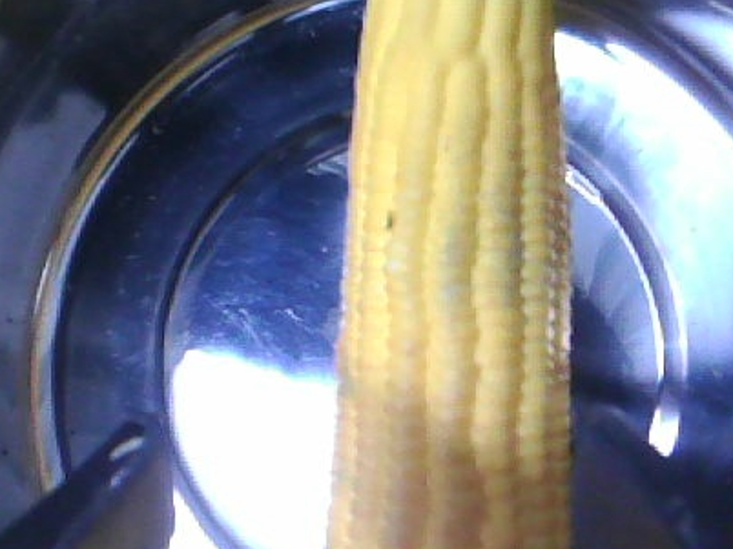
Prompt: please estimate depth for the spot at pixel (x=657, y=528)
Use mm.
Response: 87 millimeters.

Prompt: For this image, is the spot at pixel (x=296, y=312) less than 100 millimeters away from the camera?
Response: No.

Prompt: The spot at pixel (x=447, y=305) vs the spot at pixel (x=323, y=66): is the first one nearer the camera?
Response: Yes.

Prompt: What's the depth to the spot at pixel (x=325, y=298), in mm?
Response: 220 millimeters.

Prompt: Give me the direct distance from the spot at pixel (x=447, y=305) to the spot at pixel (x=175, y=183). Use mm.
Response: 126 millimeters.

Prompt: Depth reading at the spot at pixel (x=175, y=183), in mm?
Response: 226 millimeters.

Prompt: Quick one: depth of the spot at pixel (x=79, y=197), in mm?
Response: 219 millimeters.

